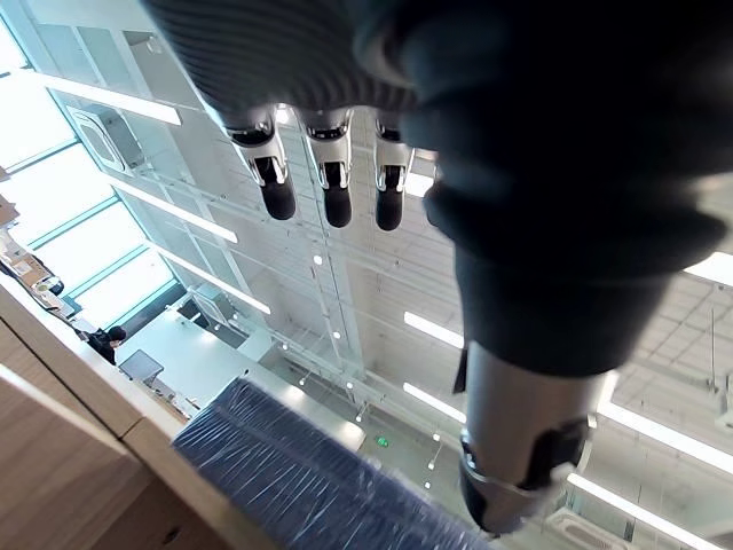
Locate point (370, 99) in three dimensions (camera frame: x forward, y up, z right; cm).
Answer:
(6.4, 3.4, -0.1)

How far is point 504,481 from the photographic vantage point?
11.1 cm

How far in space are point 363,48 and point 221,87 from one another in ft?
0.098

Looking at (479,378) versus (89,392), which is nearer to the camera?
(479,378)

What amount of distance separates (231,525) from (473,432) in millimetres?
153

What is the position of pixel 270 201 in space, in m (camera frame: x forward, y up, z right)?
(0.152, 0.036, -0.046)

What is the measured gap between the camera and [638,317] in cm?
5.9

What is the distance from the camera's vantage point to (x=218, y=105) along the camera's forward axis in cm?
6.9

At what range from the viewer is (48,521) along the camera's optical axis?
15.8 centimetres

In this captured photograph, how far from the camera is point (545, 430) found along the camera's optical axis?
2.93 inches

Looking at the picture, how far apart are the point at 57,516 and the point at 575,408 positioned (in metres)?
0.226

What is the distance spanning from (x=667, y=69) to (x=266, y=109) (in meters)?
0.066

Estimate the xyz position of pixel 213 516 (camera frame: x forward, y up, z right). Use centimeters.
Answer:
(17.6, -11.7, -8.2)

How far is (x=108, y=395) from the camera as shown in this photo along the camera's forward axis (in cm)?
22.2

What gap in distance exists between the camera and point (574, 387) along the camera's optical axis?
6.8cm

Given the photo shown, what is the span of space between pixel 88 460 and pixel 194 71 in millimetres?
192

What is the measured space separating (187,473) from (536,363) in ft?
0.663

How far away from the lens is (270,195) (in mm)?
148

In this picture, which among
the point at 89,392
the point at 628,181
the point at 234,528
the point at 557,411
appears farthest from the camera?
the point at 89,392

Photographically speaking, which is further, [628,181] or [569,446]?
[569,446]

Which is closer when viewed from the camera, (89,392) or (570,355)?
(570,355)

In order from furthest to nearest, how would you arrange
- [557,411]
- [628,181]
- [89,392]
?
[89,392] → [557,411] → [628,181]

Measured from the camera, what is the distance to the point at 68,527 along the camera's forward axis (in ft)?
0.543
